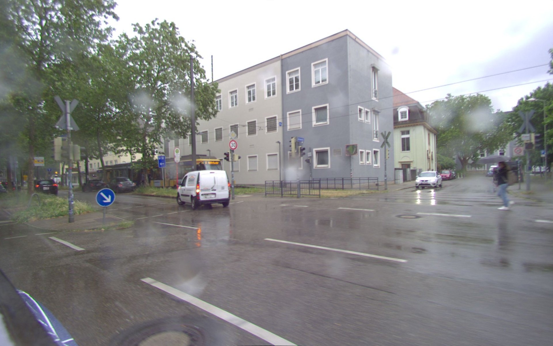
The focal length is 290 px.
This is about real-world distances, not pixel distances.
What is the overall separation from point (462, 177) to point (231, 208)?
64.4 meters

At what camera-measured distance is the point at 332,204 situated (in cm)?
1282

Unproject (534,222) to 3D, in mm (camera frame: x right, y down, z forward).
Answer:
(6768, 1268, 7416)

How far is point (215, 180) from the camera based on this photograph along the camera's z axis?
1295 centimetres

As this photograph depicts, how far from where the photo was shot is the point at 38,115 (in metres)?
16.2

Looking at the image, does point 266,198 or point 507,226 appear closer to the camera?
point 507,226

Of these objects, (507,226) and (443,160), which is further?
(443,160)

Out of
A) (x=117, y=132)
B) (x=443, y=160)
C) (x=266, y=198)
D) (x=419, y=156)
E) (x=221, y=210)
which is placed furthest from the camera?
(x=443, y=160)

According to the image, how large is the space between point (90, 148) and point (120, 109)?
1084 centimetres

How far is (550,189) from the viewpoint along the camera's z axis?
659 inches

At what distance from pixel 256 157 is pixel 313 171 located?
7.67 m

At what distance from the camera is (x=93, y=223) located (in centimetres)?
1038

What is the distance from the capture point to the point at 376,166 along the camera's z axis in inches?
1120

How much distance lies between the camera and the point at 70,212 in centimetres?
1101

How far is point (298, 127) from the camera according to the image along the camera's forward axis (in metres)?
28.0

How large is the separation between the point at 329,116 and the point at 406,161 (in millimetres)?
29427

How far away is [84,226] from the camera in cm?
981

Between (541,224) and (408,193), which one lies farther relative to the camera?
(408,193)

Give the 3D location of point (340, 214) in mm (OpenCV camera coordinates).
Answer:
(2422, 1455, 10145)

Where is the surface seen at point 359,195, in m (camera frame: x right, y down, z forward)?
(5.25, 1.37, 17.30)

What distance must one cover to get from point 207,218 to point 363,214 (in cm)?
661

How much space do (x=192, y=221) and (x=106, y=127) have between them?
2142 cm

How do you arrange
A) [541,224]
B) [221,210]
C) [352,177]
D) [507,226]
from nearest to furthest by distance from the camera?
[541,224]
[507,226]
[221,210]
[352,177]
